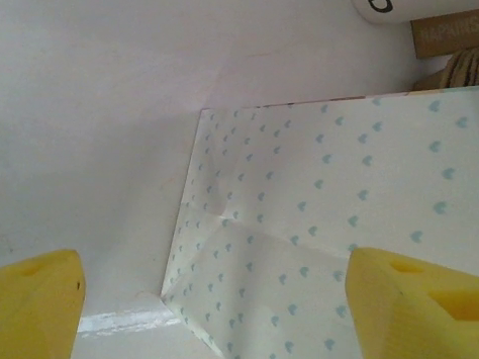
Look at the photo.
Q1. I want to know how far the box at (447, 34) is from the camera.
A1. I'd estimate 32.6 centimetres.

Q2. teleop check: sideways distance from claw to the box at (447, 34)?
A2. It comes to 19.4 centimetres right.

